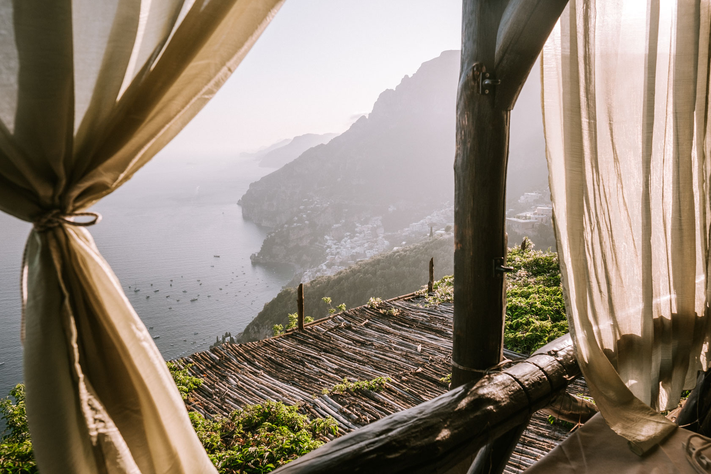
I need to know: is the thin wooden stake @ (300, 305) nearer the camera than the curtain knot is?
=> No.
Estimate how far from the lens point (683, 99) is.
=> 161 centimetres.
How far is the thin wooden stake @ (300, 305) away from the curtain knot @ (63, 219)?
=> It's about 342 centimetres.
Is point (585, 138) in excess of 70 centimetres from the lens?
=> Yes.
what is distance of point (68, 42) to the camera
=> About 96 centimetres from the camera.
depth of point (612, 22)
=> Maybe 150 centimetres.
